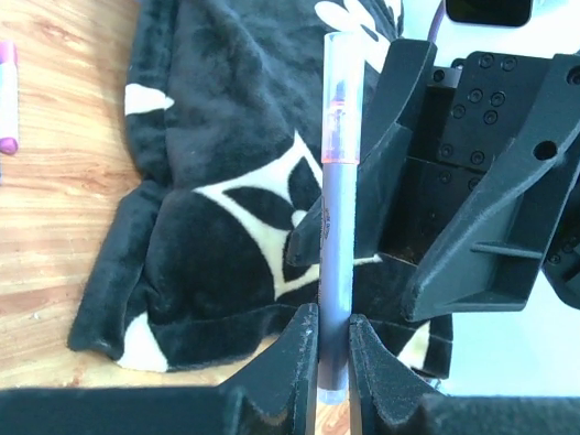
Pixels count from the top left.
> What is the real-world size of the grey marker at its longest? Answer in inches. Answer in JSON.
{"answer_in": 5}
> With the gripper opened to 1 inch, will the grey marker fit between the fingers? Answer in JSON.
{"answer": true}
> Please tell me the depth of the grey marker as seen from the camera. Answer in inches. Answer in JSON.
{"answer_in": 5}
